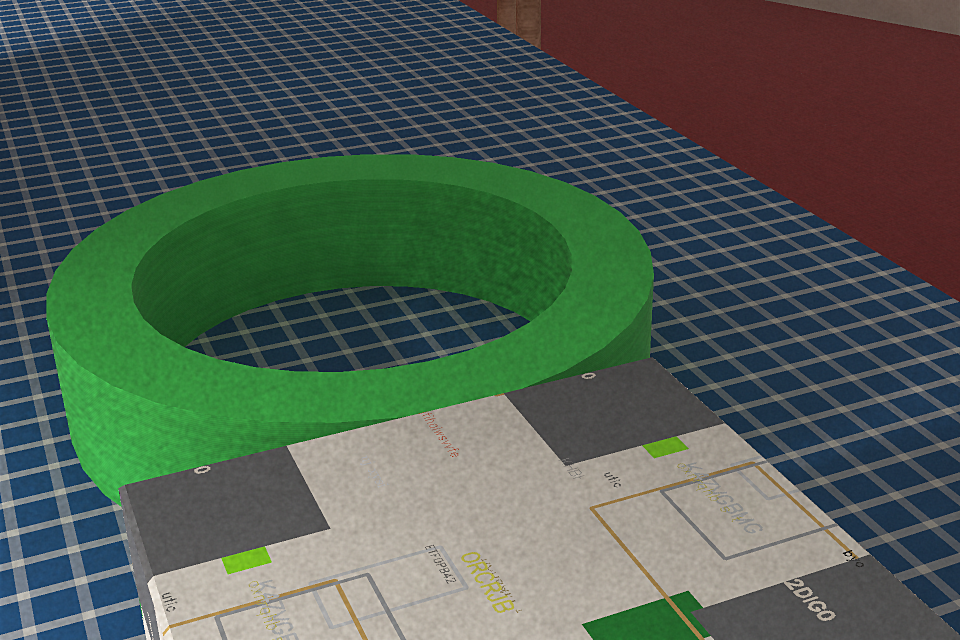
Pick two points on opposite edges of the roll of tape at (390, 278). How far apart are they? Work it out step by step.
Actual size ≈ 10.4 cm
Edge pixels: (58, 372), (621, 213)
Size in the image = sqrt((621 - 58)^2 + (372 - 213)^2) = 585 px
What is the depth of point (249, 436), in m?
0.182
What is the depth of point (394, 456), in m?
0.166
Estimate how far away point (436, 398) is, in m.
0.184
